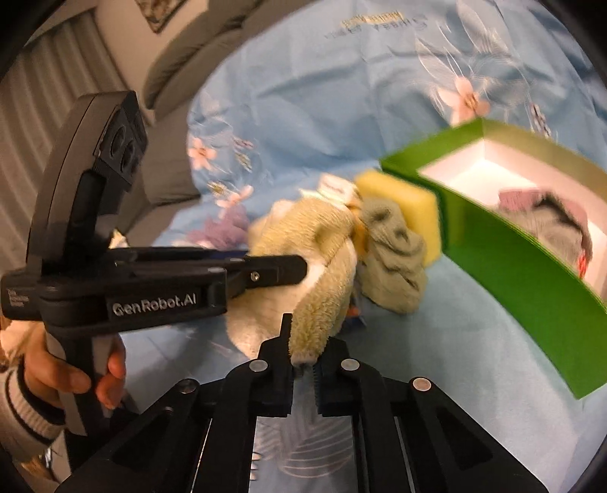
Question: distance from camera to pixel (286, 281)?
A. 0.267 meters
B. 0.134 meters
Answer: B

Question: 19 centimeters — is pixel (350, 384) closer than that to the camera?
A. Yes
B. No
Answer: A

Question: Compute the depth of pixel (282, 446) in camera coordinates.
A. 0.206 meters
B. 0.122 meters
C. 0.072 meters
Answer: B

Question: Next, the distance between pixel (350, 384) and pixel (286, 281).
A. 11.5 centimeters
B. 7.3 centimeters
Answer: B

